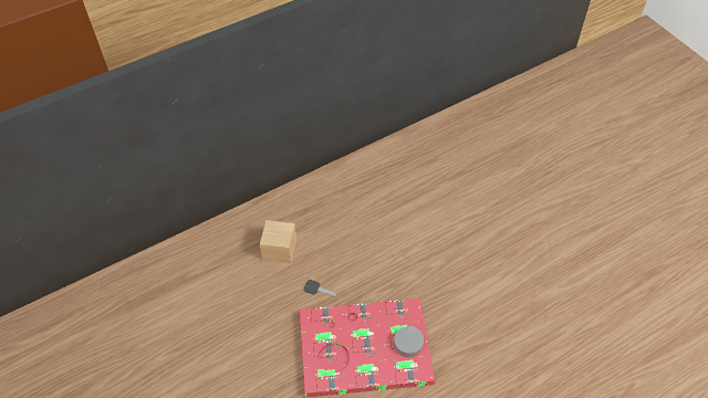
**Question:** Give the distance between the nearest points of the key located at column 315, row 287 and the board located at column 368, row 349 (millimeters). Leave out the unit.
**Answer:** 25

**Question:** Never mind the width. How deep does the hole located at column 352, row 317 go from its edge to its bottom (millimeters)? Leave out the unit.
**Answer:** 6

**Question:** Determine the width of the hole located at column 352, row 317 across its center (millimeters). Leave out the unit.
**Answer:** 15

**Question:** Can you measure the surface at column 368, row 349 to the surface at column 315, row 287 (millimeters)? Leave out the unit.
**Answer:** 142

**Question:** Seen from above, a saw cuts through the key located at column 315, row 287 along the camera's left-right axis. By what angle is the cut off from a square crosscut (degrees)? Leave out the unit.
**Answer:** 66

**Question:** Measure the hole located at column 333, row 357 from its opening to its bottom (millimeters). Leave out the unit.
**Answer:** 7

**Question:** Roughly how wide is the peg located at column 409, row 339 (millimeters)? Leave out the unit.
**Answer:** 44

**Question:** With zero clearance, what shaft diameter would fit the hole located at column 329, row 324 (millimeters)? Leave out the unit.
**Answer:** 15

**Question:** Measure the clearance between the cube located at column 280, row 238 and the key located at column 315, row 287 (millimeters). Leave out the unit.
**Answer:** 44

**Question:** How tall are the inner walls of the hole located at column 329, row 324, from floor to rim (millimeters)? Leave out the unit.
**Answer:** 4

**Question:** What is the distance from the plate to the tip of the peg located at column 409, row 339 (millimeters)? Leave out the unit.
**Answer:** 16

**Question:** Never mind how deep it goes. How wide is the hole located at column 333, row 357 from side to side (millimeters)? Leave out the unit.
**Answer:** 48

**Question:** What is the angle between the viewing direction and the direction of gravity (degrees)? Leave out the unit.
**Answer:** 37

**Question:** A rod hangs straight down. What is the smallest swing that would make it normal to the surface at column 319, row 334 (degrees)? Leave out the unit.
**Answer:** 1

